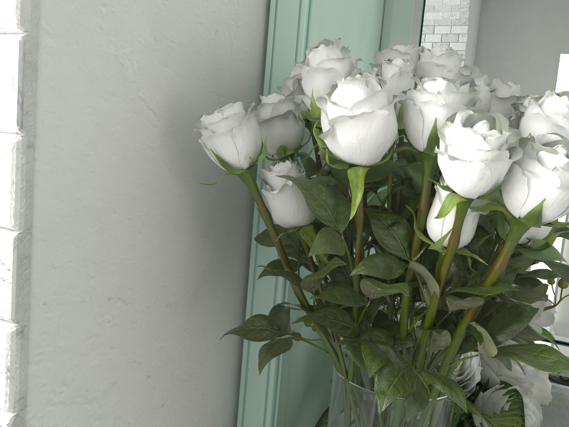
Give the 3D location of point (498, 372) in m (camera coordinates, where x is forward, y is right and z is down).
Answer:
(0.69, 0.30, 0.25)

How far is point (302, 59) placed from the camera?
0.63 m

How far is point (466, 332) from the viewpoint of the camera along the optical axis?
1.45 ft

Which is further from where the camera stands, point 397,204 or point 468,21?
point 468,21

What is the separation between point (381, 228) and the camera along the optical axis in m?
0.43

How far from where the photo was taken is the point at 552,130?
376mm

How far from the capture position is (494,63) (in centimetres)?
94

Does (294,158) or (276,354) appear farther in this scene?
(294,158)

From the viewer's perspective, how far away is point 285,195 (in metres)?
0.44

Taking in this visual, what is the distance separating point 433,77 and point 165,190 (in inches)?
11.0

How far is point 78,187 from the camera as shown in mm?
386

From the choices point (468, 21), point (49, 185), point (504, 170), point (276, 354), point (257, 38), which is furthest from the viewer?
point (468, 21)

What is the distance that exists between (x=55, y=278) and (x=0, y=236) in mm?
53

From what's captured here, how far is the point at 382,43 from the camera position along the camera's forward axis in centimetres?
100

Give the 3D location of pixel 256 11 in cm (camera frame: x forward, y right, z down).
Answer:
(62, -4, -23)

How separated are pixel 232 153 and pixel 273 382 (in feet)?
1.27

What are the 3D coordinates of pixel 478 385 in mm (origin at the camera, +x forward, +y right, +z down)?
(735, 290, 287)

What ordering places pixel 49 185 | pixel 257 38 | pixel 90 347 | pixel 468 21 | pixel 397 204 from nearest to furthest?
1. pixel 49 185
2. pixel 90 347
3. pixel 397 204
4. pixel 257 38
5. pixel 468 21

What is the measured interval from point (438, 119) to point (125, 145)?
26 cm

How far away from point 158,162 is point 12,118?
0.16 m

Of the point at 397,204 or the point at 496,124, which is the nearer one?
the point at 496,124

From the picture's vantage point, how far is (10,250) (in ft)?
1.12

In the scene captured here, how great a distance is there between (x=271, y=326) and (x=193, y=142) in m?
0.21
